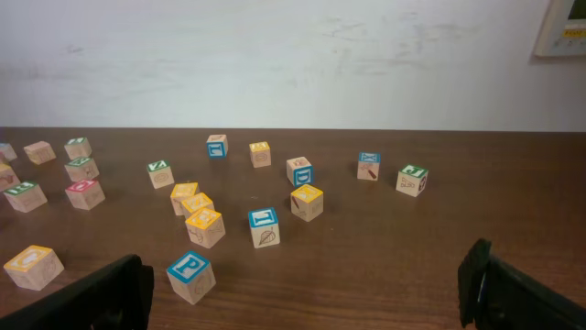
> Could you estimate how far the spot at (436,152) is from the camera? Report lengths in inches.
20.1 inches
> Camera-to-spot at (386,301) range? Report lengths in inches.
10.6 inches
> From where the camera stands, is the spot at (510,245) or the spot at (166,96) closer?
The spot at (510,245)
